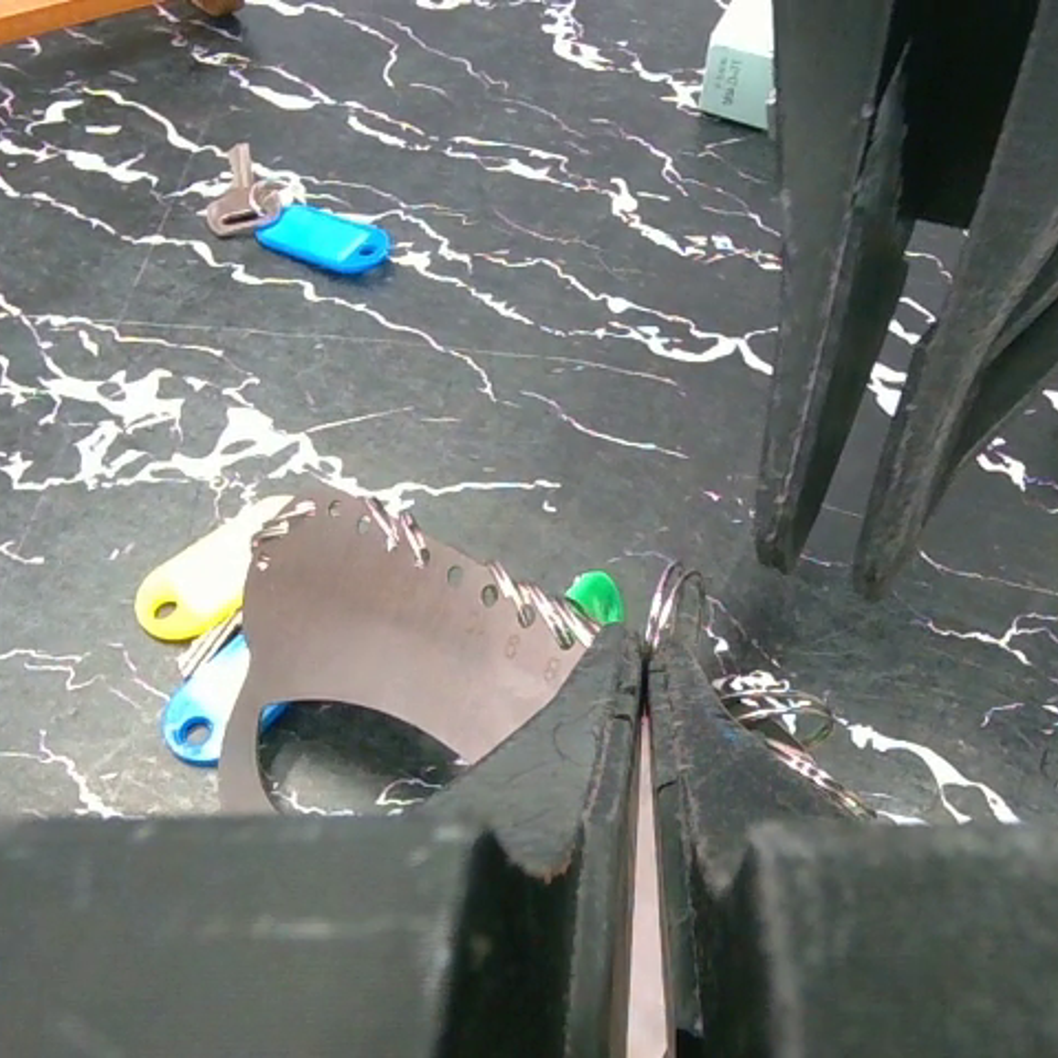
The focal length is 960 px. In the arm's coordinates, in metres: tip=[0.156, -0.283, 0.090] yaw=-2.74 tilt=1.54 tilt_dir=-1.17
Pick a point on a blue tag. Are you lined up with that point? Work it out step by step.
Blue tag: at (316, 236)
Where the gripper would land if lowered straight down: (603, 834)
Gap right in the image ≈ -0.102 m
Gap up in the image ≈ 0.190 m
Image right, in the arm's axes = (cos(yaw), sin(yaw)) = (cos(-2.74), sin(-2.74)) = (-0.920, -0.391)
Image up, in the arm's axes = (-sin(yaw), cos(yaw)) = (0.391, -0.920)
Move = gap right * image right + gap up * image up = -0.102 * (-0.920, -0.391) + 0.190 * (0.391, -0.920) = (0.168, -0.135) m
New position = tip + move = (0.156, -0.283) + (0.168, -0.135) = (0.324, -0.418) m
Distance to move = sqrt(0.168^2 + (-0.135)^2) = 0.216 m
Lined up (within 0.02 m)? 0.216 >= 0.02, so no
